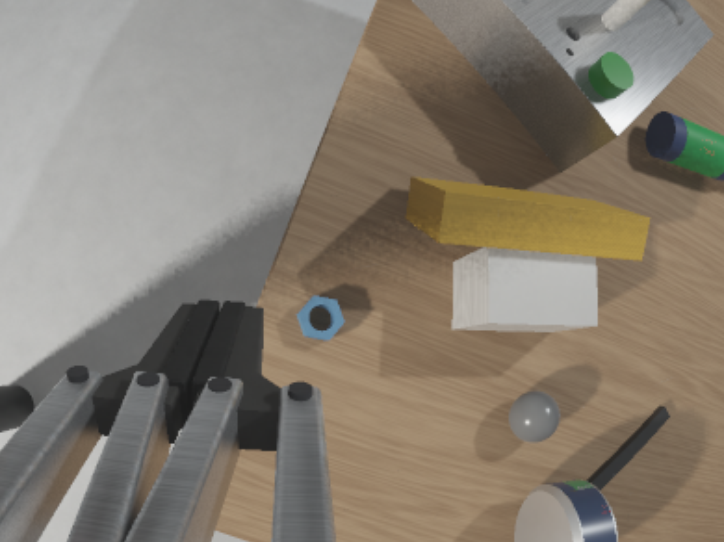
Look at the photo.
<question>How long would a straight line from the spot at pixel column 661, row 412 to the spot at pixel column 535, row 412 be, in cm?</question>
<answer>14.4 cm</answer>
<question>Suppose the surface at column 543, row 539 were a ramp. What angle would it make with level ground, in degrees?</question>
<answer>90°</answer>
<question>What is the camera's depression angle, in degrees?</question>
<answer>74°</answer>
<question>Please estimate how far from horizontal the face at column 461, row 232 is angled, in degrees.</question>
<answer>26°</answer>
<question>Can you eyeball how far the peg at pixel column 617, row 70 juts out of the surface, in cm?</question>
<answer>1.7 cm</answer>
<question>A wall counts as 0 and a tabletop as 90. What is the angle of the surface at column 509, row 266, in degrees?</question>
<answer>90°</answer>
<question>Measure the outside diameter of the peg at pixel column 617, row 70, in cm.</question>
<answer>2.9 cm</answer>
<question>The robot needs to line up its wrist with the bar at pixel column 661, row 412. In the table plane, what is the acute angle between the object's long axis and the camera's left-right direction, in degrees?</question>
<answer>34°</answer>
